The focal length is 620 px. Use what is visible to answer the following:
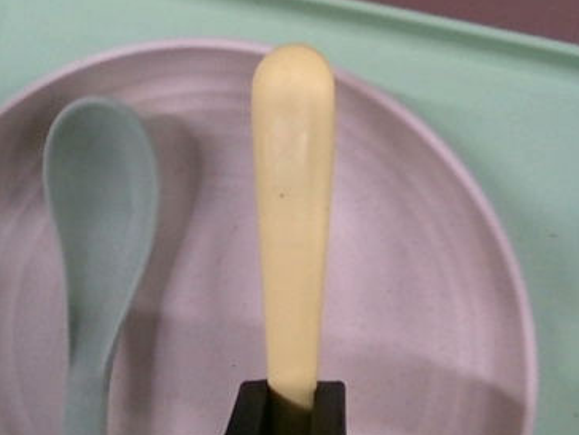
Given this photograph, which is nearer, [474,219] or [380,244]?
[474,219]

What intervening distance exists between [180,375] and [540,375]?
0.121m

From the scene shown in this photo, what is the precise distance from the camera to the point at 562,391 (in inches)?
7.89

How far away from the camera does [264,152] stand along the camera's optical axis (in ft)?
0.414

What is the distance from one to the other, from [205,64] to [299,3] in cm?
3.7

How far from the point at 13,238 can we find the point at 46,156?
0.035 meters

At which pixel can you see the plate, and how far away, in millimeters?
(425, 284), 202 millimeters

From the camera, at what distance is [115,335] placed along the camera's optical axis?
0.198 meters

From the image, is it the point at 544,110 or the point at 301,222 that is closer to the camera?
the point at 301,222

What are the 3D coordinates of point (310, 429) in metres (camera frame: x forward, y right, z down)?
(0.149, 0.005, 0.050)

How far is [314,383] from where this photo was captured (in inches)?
5.82

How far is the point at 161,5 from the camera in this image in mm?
205

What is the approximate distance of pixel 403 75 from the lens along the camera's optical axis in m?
0.196

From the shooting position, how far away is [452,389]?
0.204m

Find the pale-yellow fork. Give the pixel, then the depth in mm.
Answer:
(293, 203), 129 mm

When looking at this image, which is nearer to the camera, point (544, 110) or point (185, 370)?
point (544, 110)

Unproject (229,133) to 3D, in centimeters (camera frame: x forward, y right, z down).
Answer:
(20.2, -1.9, -2.8)

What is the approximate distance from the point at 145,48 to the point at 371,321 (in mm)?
111

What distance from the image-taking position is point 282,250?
13.4 cm

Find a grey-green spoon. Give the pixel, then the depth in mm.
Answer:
(99, 236), 196 mm
